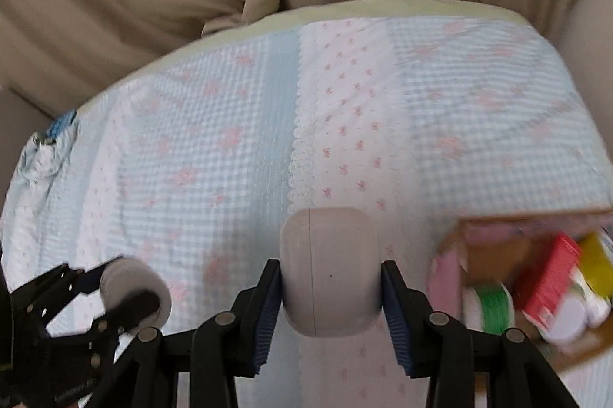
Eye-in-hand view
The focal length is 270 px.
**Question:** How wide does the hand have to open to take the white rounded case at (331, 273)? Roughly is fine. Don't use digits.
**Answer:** Forty-four millimetres

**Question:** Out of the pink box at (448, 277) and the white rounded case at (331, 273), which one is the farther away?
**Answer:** The pink box

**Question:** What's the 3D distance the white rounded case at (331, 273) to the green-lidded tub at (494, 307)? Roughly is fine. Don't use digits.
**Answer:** Two hundred seven millimetres

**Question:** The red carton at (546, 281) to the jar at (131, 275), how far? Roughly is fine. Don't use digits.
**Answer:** Three hundred sixty-one millimetres

